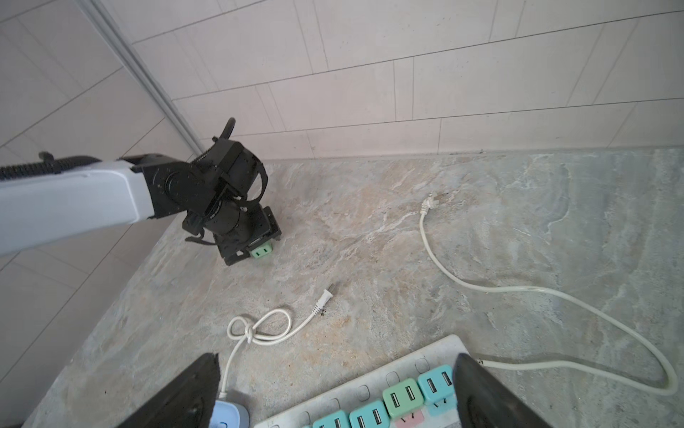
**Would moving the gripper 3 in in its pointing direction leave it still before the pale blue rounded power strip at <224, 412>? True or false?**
true

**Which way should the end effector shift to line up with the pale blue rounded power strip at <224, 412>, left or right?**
left

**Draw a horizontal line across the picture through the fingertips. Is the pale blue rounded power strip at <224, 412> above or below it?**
below

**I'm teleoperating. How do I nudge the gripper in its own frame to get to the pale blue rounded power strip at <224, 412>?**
left: 6.0 in; down: 10.9 in; forward: 5.1 in

